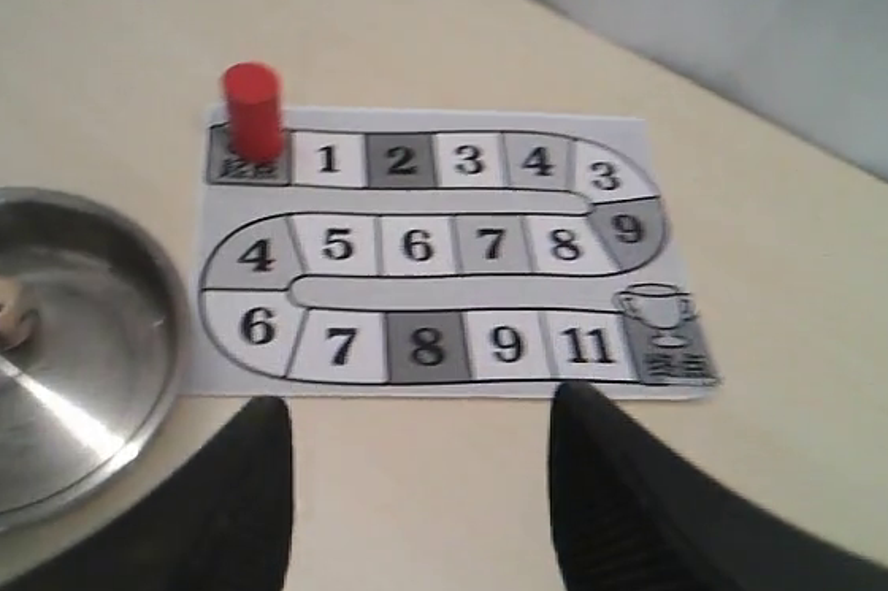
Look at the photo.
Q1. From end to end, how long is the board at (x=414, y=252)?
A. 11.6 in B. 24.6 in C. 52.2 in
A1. A

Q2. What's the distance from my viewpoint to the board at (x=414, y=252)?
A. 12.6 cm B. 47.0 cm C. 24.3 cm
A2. B

